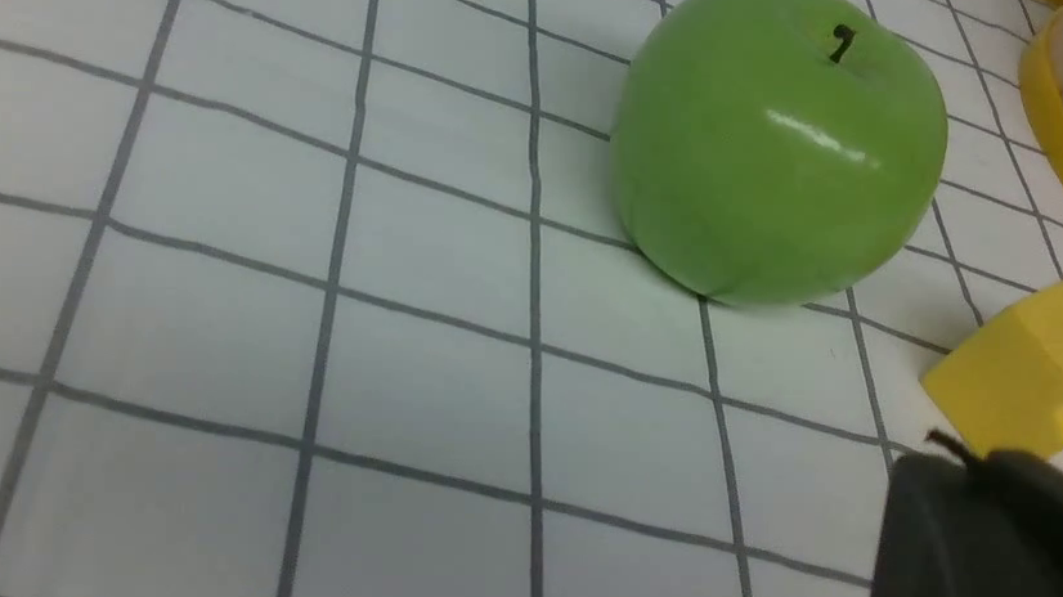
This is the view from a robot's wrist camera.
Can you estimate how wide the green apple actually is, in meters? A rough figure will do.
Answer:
0.08
